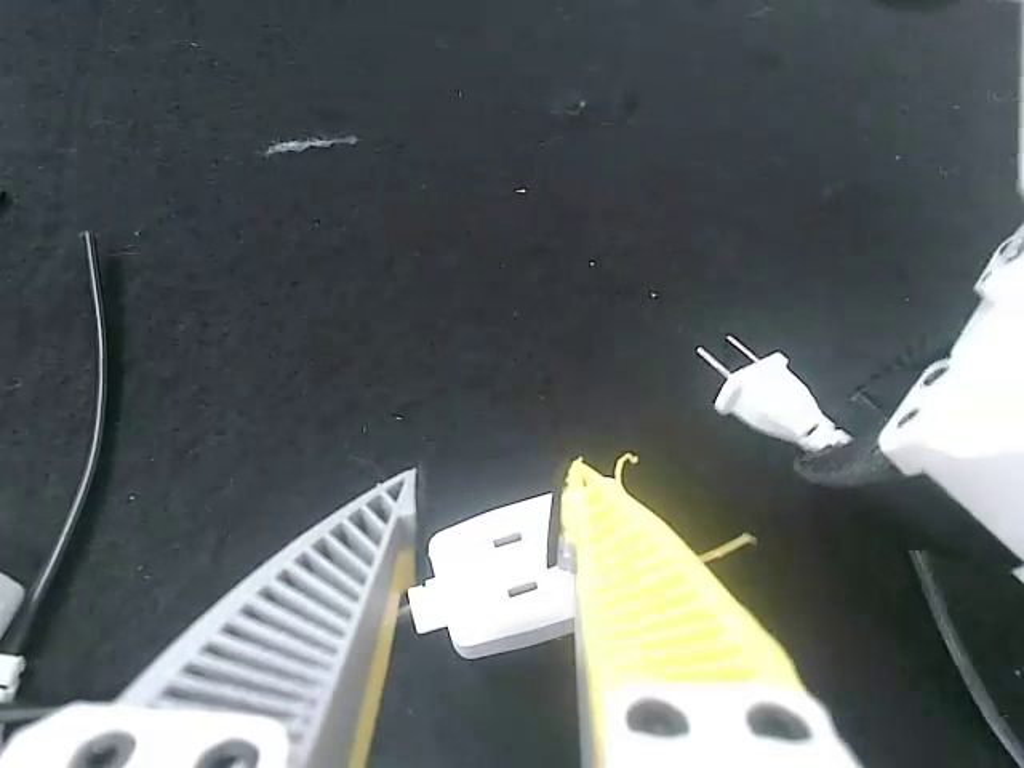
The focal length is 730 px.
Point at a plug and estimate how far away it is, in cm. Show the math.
Location: (762, 392)
Edge pixels: (758, 431), (787, 358)
Apparent size = sqrt((787 - 758)**2 + (431 - 358)**2) = 79 px
Physical size ~ 2.1 cm
Distance = focal length * physical size / apparent size = 730 * 2.1 / 79 = 19.4 cm
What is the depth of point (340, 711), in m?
0.081
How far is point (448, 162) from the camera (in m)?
0.268
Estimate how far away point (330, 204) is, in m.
0.254
